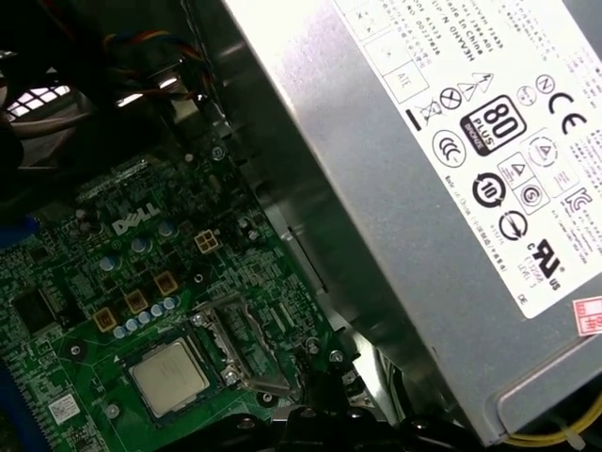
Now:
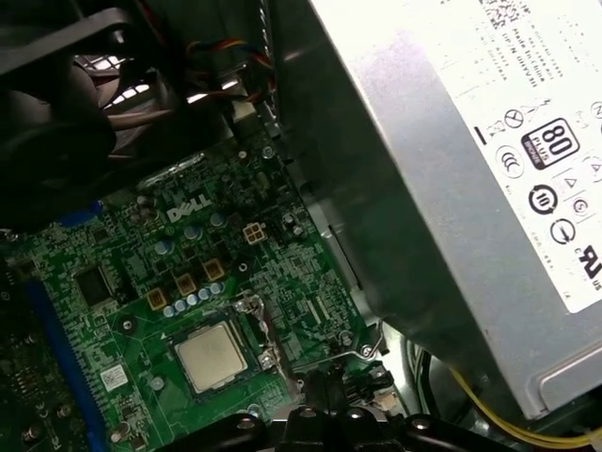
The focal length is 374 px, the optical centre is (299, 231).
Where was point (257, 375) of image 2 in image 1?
[220, 392]
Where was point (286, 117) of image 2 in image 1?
[233, 114]
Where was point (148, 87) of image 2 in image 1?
[68, 88]
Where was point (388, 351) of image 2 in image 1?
[359, 355]
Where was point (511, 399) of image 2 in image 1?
[467, 423]
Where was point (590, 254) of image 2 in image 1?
[545, 250]
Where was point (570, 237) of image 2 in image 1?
[522, 232]
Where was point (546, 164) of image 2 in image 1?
[490, 149]
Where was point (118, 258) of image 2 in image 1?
[61, 278]
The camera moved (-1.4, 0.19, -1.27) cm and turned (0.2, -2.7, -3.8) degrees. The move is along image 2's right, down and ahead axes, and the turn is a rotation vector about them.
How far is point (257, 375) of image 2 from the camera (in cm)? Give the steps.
Same point in image 1: (220, 392)
Lens distortion: small
Corrected for the turn = (220, 392) rotated by (-0.2, 2.7, 3.8) degrees = (228, 387)
Shift in x = 228 - 257 = -29 px
Pixels from centre = 228 - 299 = -71 px
Depth = (focal length * move right - pixels from centre * move ahead) / shift = (374 * (-1.4) - (-71) * (-1.27)) / (-29) = (-523.6 - 90.17) / (-29) = -613.77 / (-29) = 21.2 cm
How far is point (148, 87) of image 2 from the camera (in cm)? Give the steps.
Same point in image 1: (68, 88)
Lens distortion: small
Corrected for the turn = (68, 88) rotated by (-0.2, 2.7, 3.8) degrees = (101, 79)
Shift in x = 101 - 148 = -47 px
Pixels from centre = 101 - 299 = -198 px
Depth = (focal length * move right - pixels from centre * move ahead) / shift = (374 * (-1.4) - (-198) * (-1.27)) / (-47) = (-523.6 - 251.46) / (-47) = -775.06 / (-47) = 16.5 cm
